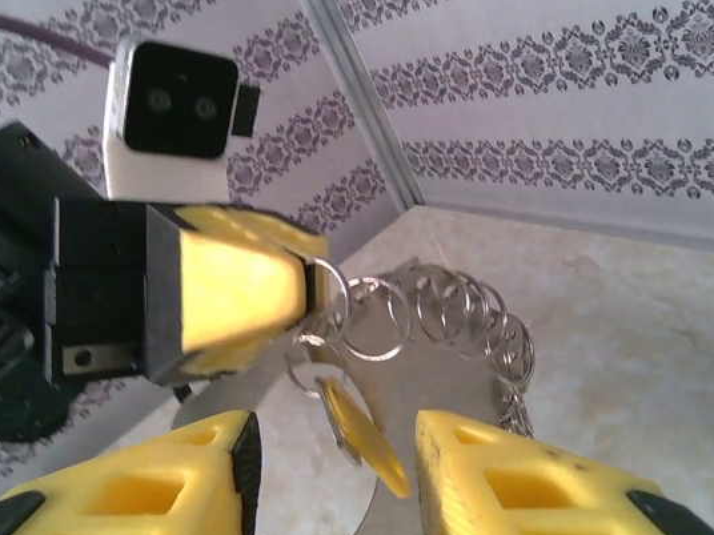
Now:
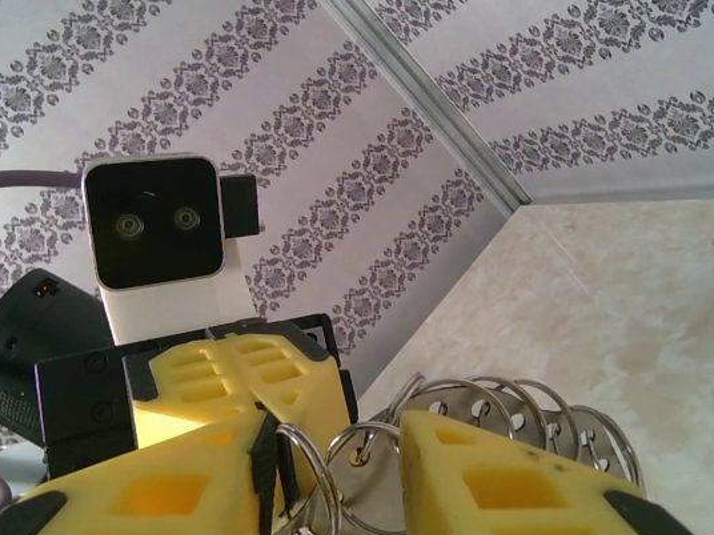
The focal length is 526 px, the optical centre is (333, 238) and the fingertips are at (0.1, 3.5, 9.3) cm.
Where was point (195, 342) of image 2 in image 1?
[204, 207]
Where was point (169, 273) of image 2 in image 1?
[180, 149]
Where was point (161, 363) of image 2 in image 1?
[187, 214]
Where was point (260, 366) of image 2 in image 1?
[269, 229]
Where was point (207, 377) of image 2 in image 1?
[231, 228]
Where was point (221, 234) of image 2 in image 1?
[229, 128]
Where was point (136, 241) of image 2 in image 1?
[161, 114]
